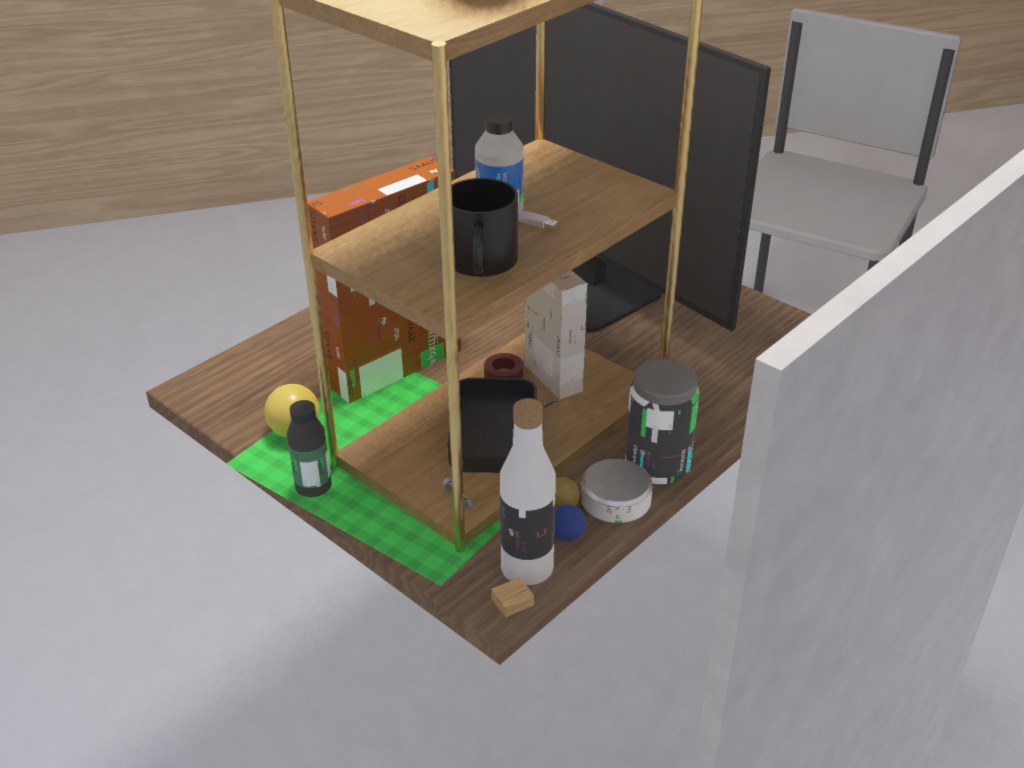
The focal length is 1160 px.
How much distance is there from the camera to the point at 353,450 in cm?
146.5

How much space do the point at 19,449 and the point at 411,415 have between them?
69.51 inches

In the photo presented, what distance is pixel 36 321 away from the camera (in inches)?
132.01

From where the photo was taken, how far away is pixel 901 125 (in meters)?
2.970

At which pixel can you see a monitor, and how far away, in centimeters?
(636, 132), 156.1 centimeters

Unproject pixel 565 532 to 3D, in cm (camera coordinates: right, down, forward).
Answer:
(6.2, 17.1, 133.6)

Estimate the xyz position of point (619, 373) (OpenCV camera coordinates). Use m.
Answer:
(0.147, -0.014, 1.593)

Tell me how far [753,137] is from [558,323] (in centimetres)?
33.0

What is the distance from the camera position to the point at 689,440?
140.8 cm

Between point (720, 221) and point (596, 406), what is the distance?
0.290 m

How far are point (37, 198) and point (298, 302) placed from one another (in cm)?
99.6

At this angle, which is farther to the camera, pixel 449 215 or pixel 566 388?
pixel 566 388

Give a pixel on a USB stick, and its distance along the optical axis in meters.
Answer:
[536,220], 1.320 meters

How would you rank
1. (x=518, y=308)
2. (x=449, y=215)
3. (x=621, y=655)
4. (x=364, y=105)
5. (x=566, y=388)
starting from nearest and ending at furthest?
(x=449, y=215), (x=566, y=388), (x=518, y=308), (x=621, y=655), (x=364, y=105)

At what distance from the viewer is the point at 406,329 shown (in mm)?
1574

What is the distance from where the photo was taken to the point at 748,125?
1.408 meters

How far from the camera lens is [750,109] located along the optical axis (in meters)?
1.396

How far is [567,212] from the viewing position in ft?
4.438

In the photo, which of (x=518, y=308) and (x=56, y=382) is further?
(x=56, y=382)
